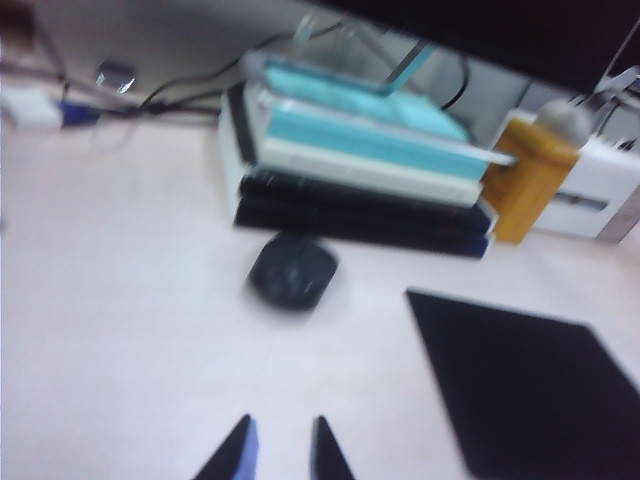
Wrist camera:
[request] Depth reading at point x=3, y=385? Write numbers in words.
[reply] Twenty-three centimetres
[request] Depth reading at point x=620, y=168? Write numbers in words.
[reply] Sixty-two centimetres
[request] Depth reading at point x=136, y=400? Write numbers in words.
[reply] Twenty-five centimetres
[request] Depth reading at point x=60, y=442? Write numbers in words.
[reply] Twenty-two centimetres
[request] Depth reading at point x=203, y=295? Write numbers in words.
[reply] Thirty-two centimetres
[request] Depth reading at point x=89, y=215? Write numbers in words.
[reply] Thirty-five centimetres
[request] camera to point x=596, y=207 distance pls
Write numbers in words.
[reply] Sixty-six centimetres
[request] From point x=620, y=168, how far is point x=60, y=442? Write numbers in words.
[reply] Sixty-nine centimetres
